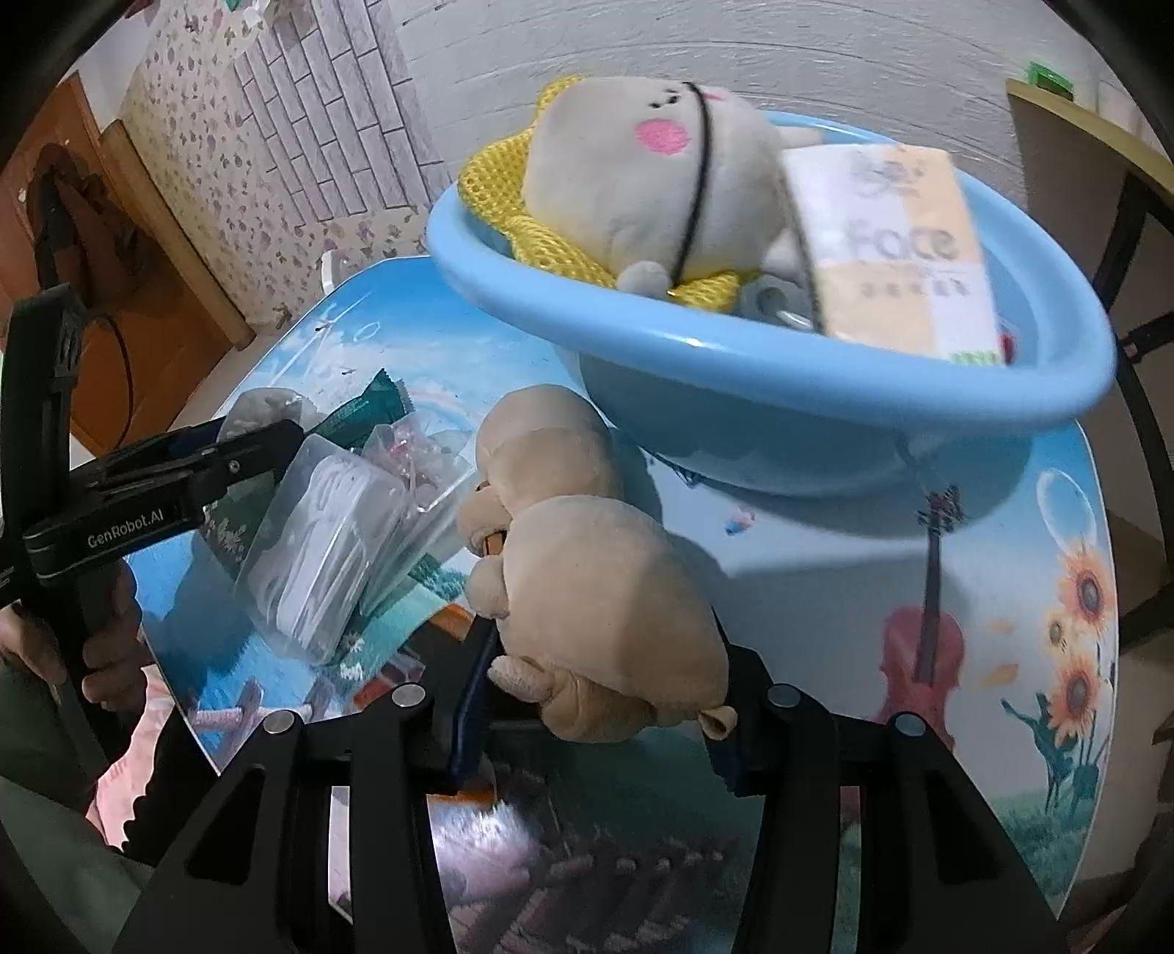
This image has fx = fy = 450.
If a cloth is pulled across the picture starting from the right edge, which gets covered first: the dark green packet seen at (234,518) or the tan plush toy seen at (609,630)?
The tan plush toy.
To crop away whatever lies beyond the tan plush toy, on the side opposite the dark green packet seen at (234,518), which edge of the image would you trim, left or right?
Right.
